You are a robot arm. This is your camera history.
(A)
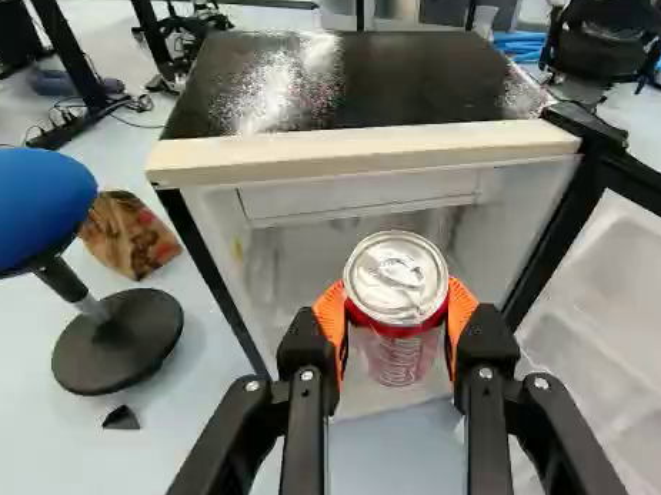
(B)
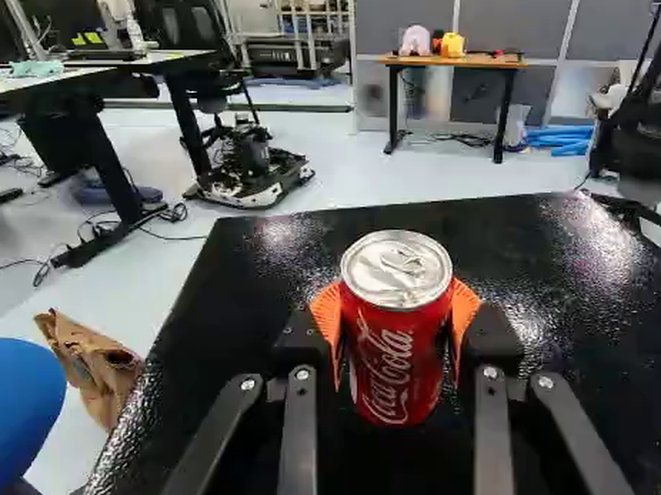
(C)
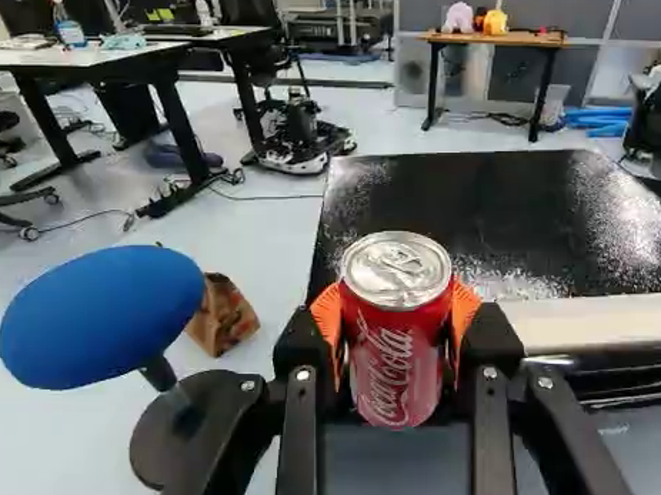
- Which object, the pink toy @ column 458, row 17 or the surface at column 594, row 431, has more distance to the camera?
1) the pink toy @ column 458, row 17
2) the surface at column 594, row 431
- 1)
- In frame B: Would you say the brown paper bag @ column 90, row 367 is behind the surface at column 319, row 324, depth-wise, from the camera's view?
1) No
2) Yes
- 2)
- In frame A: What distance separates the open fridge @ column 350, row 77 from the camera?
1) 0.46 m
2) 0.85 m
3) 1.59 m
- 1)
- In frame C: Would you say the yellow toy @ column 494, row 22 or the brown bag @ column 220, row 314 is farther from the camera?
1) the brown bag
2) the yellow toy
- 2)
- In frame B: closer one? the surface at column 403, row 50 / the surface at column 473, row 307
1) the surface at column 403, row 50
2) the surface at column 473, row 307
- 2)
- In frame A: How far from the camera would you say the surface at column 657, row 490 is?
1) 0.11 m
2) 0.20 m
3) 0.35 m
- 3)
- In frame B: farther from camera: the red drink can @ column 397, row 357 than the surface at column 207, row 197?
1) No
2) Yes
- 1)
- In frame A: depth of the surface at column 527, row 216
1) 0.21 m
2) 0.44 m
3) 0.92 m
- 2)
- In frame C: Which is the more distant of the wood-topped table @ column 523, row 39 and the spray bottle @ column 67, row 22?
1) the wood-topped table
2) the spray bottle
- 1)
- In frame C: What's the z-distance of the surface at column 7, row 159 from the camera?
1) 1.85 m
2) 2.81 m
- 2)
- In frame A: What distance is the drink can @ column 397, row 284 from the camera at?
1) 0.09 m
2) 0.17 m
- 2)
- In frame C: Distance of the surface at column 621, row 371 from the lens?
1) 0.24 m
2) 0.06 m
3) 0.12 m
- 1)
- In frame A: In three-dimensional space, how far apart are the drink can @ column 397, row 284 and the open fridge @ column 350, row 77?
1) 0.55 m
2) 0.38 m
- 2)
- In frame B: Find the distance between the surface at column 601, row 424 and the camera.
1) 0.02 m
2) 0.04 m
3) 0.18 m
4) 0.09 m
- 3)
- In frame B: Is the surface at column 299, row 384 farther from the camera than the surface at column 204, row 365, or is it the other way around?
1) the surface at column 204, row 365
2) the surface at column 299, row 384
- 1)
